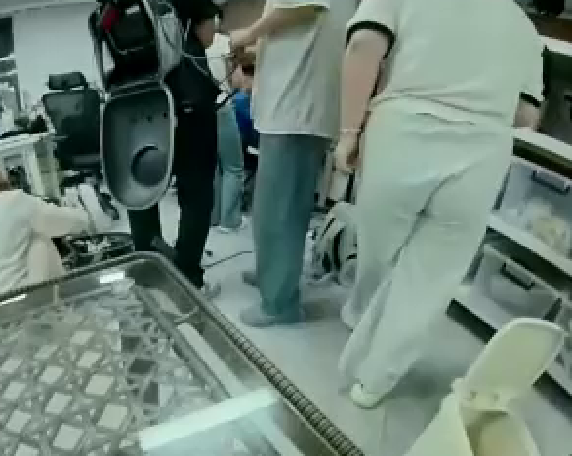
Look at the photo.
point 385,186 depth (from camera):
82.6cm.
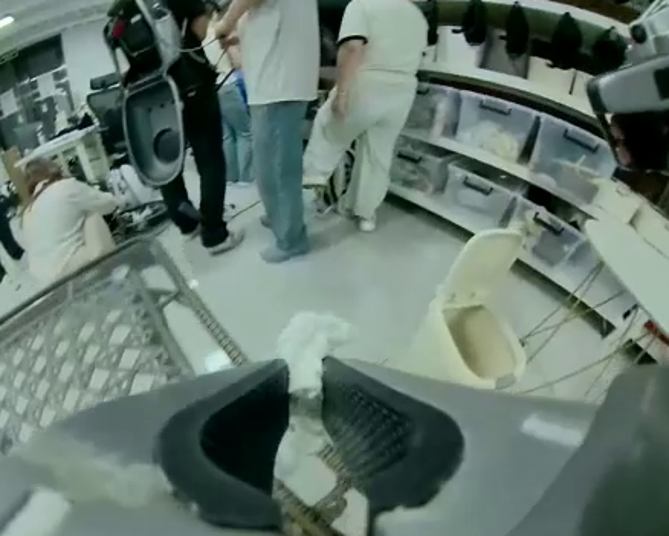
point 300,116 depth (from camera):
82.4cm.
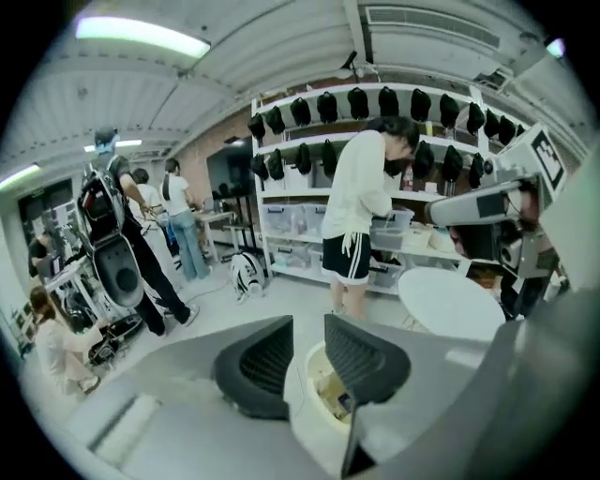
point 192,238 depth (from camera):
158.0cm.
